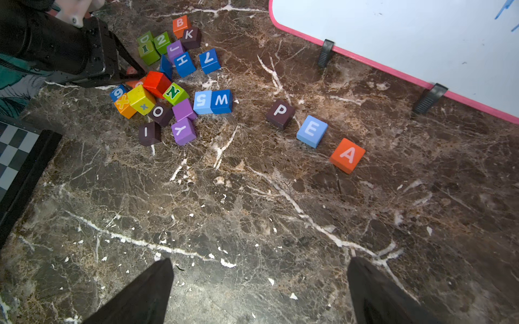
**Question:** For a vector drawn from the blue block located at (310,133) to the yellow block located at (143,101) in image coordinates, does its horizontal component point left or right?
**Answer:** Left.

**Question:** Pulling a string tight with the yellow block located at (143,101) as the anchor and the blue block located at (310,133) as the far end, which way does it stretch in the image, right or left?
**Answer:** Right.

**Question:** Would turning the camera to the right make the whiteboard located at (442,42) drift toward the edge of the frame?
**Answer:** No.

